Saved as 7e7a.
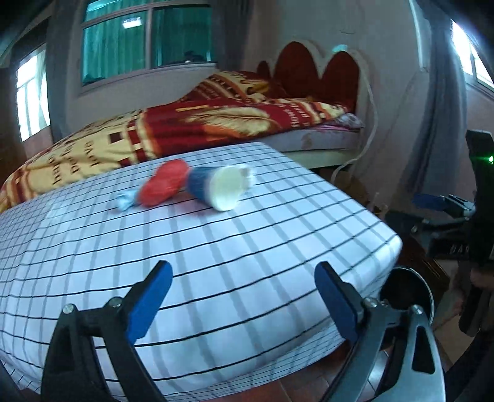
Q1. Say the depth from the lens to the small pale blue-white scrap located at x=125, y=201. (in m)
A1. about 0.291 m

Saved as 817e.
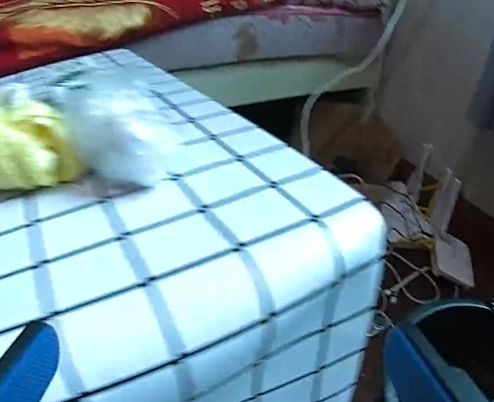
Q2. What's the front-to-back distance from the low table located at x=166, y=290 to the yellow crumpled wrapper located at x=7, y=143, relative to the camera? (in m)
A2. about 0.035 m

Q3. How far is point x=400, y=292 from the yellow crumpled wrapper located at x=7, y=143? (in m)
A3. about 0.746 m

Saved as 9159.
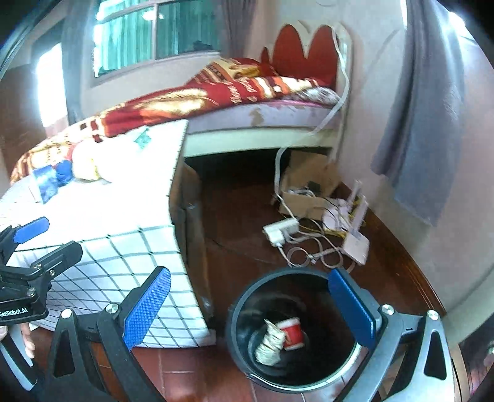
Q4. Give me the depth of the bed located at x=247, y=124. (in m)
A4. about 0.709 m

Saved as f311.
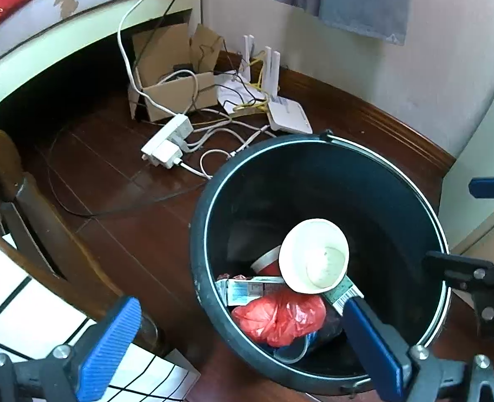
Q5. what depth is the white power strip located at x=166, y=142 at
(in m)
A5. about 0.533 m

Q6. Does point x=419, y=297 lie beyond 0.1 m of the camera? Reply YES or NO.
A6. YES

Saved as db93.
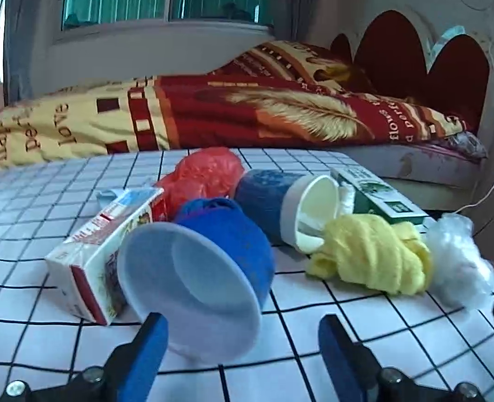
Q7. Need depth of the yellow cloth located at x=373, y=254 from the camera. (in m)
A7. about 0.181 m

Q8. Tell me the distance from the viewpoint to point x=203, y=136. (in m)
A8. about 0.533 m

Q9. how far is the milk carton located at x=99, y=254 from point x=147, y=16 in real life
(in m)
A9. about 2.078 m

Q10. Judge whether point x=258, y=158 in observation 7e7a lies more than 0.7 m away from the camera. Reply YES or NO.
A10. NO

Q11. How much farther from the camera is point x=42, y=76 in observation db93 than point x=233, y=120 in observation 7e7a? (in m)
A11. 0.890 m

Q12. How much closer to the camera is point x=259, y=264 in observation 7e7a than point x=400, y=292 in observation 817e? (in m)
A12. 0.530 m

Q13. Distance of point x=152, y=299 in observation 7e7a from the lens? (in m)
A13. about 0.082 m

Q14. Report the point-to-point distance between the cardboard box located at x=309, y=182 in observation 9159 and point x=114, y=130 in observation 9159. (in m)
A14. about 0.949 m

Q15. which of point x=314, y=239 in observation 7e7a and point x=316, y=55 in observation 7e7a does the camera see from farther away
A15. point x=316, y=55 in observation 7e7a

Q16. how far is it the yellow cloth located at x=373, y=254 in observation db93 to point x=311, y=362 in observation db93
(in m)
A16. about 0.085 m

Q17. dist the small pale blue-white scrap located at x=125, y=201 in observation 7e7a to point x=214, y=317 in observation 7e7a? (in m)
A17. about 0.253 m

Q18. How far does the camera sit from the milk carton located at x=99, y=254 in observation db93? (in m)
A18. about 0.149 m

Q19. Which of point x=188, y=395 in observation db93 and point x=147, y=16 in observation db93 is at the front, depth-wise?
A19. point x=188, y=395 in observation db93

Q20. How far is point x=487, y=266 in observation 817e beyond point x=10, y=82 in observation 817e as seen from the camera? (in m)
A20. about 0.351 m

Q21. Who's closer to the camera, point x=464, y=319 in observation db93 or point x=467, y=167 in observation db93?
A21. point x=464, y=319 in observation db93

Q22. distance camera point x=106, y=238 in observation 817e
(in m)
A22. about 0.193 m

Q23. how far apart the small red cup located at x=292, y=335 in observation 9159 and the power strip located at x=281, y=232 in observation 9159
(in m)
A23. about 0.382 m

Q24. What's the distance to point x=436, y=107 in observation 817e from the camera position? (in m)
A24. about 0.923 m

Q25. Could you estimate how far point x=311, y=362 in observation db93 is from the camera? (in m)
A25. about 0.146 m

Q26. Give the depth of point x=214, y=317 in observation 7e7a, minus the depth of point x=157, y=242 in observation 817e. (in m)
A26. -0.030 m

